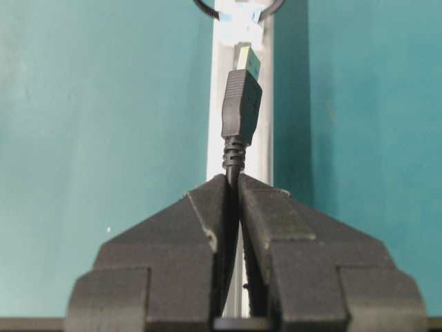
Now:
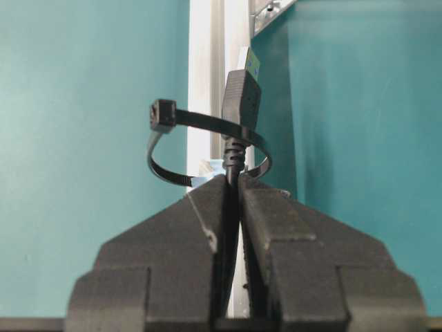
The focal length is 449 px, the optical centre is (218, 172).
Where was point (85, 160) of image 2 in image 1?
[123, 22]
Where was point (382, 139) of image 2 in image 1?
[384, 10]
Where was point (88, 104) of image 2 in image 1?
out of view
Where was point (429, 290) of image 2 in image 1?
[418, 129]
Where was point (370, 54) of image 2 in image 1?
out of view
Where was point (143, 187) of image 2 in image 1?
[173, 44]
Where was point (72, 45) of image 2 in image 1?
out of view
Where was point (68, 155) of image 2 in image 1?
[107, 18]
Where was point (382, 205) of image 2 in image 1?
[381, 62]
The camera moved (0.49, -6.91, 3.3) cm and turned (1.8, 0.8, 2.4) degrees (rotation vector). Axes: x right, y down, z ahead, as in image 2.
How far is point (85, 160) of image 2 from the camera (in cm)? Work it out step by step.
In image 1: (123, 22)
Lens distortion: small
Corrected for the turn = (123, 22) rotated by (-1.8, -0.8, -2.4) degrees = (112, 41)
Disparity in y = 41 - 160 = -119 px
Pixels from centre = 41 - 172 = -131 px
Depth = (focal length × move down - pixels from centre × move ahead) / disparity = (449 × (-6.91) - (-131) × 3.3) / (-119) = (-3102.59 - (-432.3)) / (-119) = -2670.29 / (-119) = 22.4 cm
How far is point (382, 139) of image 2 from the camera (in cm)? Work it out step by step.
In image 1: (384, 10)
Lens distortion: small
Corrected for the turn = (384, 10) rotated by (-1.8, -0.8, -2.4) degrees = (369, 20)
Disparity in y = 20 - 139 = -119 px
Pixels from centre = 20 - 172 = -152 px
Depth = (focal length × move down - pixels from centre × move ahead) / disparity = (449 × (-6.91) - (-152) × 3.3) / (-119) = (-3102.59 - (-501.6)) / (-119) = -2600.99 / (-119) = 21.9 cm
